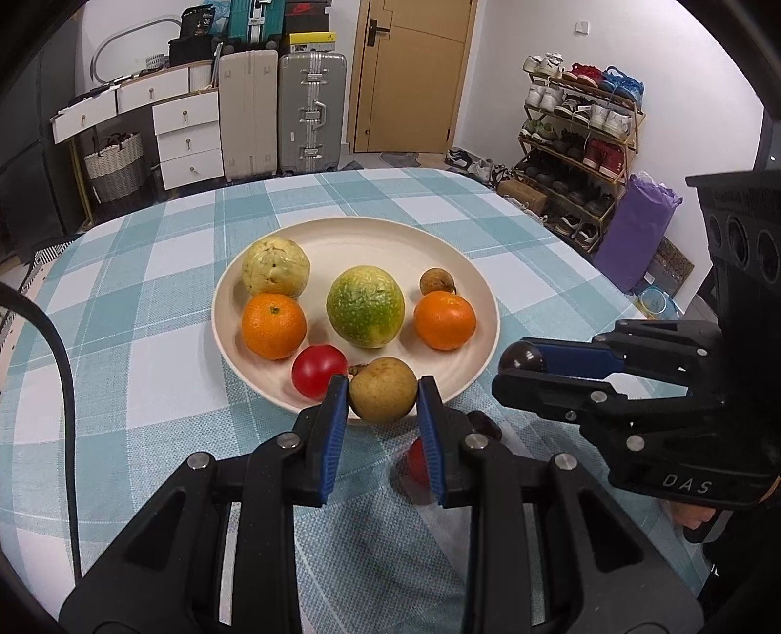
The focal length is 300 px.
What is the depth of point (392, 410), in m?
0.108
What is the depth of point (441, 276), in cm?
24.2
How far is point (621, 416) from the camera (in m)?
0.075
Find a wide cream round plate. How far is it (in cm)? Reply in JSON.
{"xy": [335, 245], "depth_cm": 29.5}
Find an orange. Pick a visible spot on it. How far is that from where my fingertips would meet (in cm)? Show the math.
Where the fingertips would meet: pixel (382, 384), depth: about 13.1 cm
Orange: pixel (272, 320), depth: about 17.7 cm
Forward = object depth - fingertip depth = 17.7 - 13.1 = 4.6 cm
Right of the fingertips: about -6.8 cm
Down from the fingertips: about -2.6 cm
Straight-line distance = sqrt(forward^2 + right^2 + down^2) = sqrt(4.6^2 + (-6.8)^2 + (-2.6)^2) = 8.6 cm
